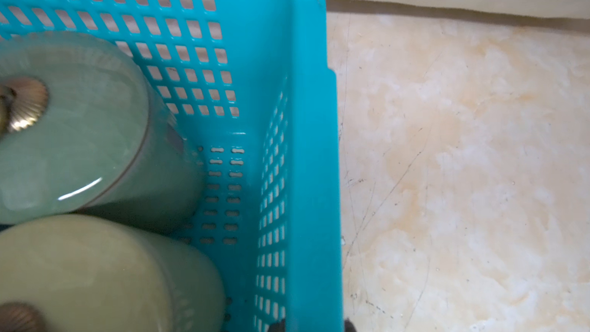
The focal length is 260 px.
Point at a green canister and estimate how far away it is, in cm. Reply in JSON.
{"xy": [61, 138], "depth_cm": 9.4}
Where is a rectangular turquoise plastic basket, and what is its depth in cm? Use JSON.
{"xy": [221, 32], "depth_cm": 13.1}
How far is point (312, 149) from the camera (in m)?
0.084
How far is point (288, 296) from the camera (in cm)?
7.3
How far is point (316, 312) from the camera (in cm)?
7.0
